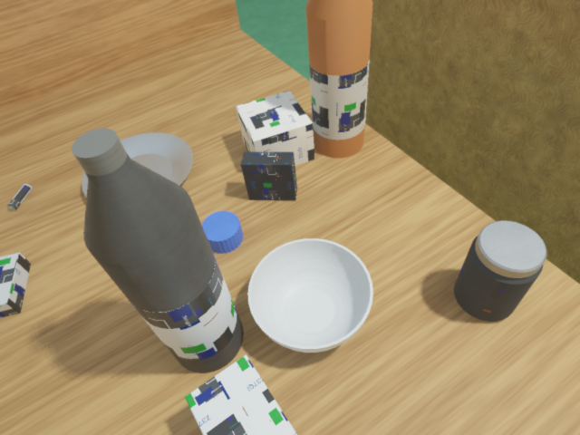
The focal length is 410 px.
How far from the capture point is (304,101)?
80.8cm

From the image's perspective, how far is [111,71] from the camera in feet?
3.100

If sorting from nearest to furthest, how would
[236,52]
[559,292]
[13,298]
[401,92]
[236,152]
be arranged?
[559,292]
[13,298]
[236,152]
[236,52]
[401,92]

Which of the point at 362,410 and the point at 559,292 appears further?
the point at 559,292

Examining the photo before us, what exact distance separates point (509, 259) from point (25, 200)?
2.398 ft

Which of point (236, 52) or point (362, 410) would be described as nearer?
point (362, 410)

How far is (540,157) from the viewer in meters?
0.823

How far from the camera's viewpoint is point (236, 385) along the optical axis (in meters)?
0.392

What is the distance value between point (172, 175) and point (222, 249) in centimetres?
19.3

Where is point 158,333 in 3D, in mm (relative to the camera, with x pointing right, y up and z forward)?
(-131, -115, 407)

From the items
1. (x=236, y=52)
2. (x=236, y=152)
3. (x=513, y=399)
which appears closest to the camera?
(x=513, y=399)

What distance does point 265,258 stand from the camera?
50.6cm

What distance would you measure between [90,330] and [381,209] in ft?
1.424

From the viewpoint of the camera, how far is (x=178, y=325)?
38.4 centimetres

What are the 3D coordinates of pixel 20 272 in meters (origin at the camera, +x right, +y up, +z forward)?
(-0.379, -0.077, 0.576)

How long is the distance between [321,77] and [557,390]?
478 millimetres

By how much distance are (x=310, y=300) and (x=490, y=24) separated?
64.5 centimetres

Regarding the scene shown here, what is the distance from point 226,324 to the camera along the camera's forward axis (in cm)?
43.7

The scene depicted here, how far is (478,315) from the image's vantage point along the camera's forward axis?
0.482 meters

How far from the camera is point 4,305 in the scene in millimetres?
536

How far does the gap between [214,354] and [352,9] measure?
0.446 metres

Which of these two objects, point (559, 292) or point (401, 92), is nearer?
point (559, 292)

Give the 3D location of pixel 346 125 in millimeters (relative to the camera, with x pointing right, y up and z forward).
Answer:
(89, 144, 643)
